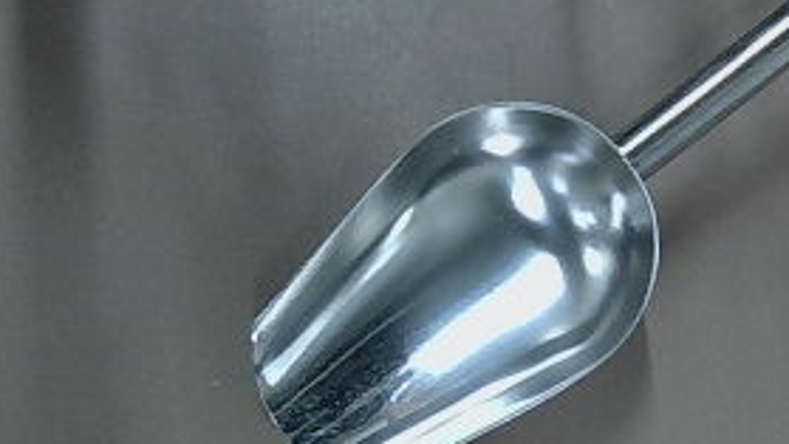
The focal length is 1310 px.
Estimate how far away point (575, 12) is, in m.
0.489
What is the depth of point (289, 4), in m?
0.480
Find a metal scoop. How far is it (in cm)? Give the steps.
Pixel: (487, 272)
Edges: (465, 114), (647, 296)
Size in the image = √((647 − 465)² + (296 − 114)²) = 257 px
Physical size ≈ 8.8 cm
Depth = focal length × physical size ÷ size in the image = 1310 × 8.8 ÷ 257 = 44.9 cm
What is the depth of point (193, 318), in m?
0.459
